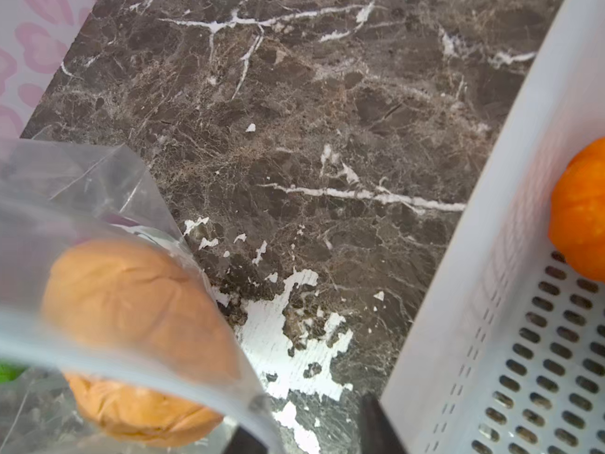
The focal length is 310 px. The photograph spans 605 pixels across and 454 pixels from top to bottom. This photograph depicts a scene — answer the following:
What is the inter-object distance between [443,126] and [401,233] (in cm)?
8.3

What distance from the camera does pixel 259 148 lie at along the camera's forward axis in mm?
295

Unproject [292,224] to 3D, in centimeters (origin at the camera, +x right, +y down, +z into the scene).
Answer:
(-0.7, -0.2, 26.2)

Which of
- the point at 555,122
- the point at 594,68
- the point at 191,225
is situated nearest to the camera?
the point at 555,122

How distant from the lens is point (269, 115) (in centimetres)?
30.0

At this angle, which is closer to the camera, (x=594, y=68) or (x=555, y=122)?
(x=555, y=122)

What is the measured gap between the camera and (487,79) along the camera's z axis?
231mm

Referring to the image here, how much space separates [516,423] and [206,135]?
32.8cm

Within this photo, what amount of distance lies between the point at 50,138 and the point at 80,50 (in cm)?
12.8

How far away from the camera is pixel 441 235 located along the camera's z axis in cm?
21.6

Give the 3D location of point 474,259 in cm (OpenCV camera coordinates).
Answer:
(6.3, 1.1, 11.2)

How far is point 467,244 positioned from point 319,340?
5.72 inches

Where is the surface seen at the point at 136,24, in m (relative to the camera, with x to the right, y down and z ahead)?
(-0.217, -0.248, 0.423)

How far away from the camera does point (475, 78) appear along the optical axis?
0.770 ft

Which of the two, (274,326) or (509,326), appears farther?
(274,326)

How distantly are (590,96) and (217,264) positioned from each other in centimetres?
27.1

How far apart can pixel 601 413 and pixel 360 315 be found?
0.449ft

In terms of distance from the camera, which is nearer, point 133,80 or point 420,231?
point 420,231

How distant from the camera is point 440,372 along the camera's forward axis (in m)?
0.117

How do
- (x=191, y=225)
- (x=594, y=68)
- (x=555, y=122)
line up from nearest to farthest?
(x=555, y=122) < (x=594, y=68) < (x=191, y=225)

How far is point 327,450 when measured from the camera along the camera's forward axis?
209 mm

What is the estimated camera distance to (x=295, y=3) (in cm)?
32.5

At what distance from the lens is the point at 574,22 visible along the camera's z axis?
11.9 centimetres
